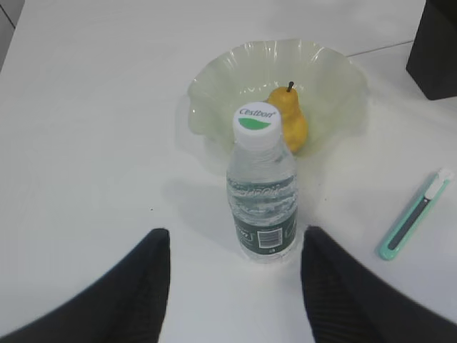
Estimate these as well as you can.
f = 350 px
- To bring the pear located at <289, 122> to the plate located at <215, 85>, should the robot move it toward the left or the right side of the image?
- left
- For the pear located at <289, 122> to reach the location of the bottle located at <260, 194>, what distances along the camera's left/right, up/down and forward/back are needed? Report lengths in cm.
- 4.3 centimeters left / 6.7 centimeters down / 12.8 centimeters back
- From the camera's point of view, does the bottle located at <260, 194> need to move closer or farther to get to the plate located at <215, 85>?
- farther
- In the image, is the bottle located at <260, 194> down or up with respect to the plate located at <215, 85>?
- down
